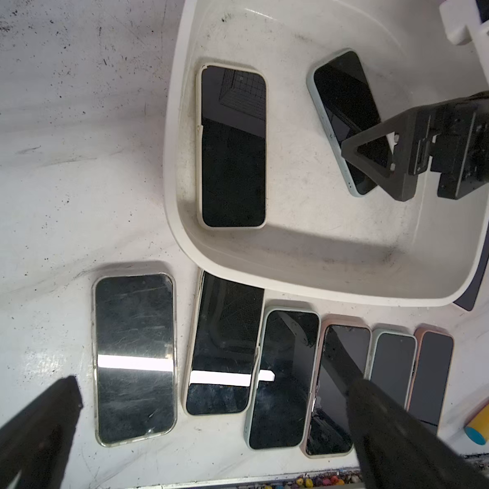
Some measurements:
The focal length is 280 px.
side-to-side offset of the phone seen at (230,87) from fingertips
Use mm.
right: 13

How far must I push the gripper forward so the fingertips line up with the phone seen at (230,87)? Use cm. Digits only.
25.2

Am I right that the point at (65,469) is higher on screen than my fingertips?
no

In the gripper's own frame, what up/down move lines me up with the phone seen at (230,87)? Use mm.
up: 86

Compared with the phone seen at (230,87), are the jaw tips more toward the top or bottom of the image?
bottom

